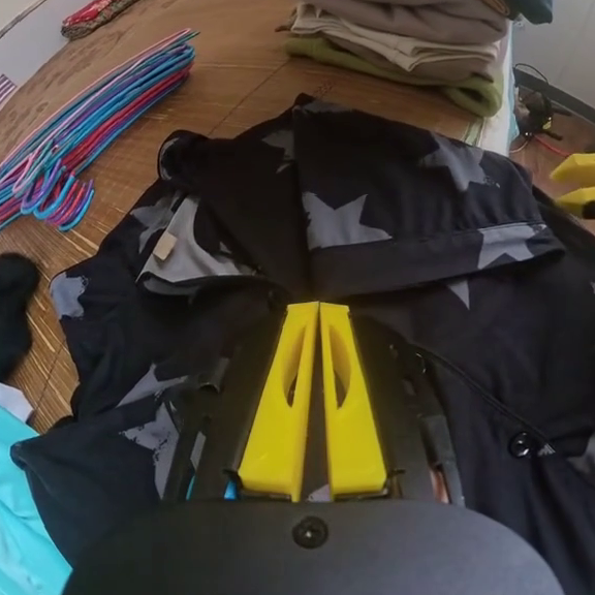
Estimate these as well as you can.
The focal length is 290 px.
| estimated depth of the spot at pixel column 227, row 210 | 247 mm |
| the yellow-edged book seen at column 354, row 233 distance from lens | not in frame |
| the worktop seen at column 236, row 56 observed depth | 401 mm |
